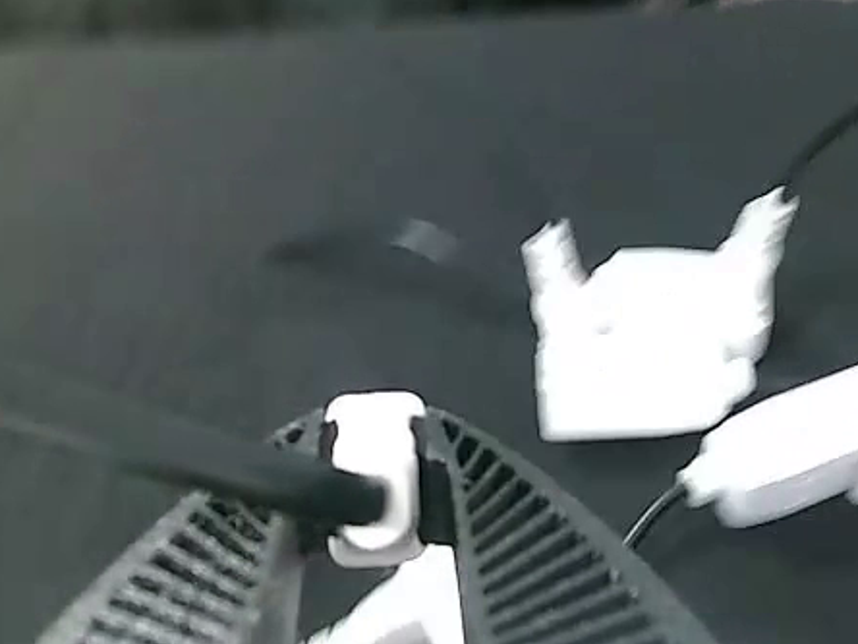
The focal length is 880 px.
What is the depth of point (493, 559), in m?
0.097
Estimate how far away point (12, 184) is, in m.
0.368
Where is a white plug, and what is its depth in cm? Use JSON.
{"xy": [650, 343], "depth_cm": 26.3}
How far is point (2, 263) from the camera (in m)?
0.338
